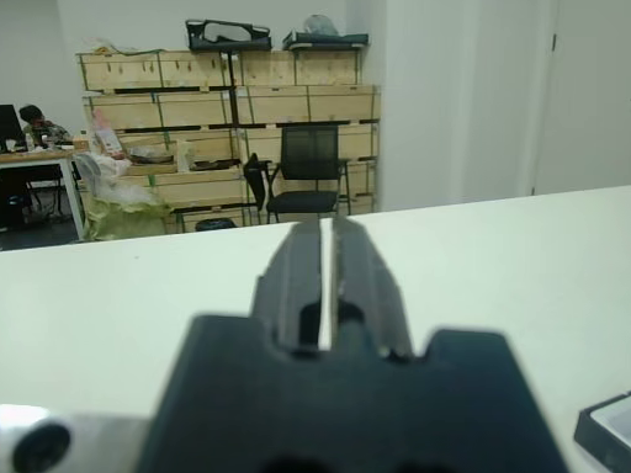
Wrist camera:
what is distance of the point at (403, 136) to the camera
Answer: 286.0 cm
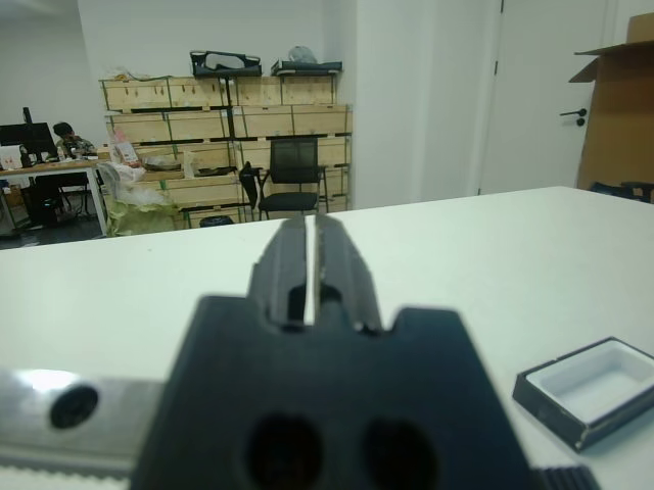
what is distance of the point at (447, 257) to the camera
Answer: 43.6 cm
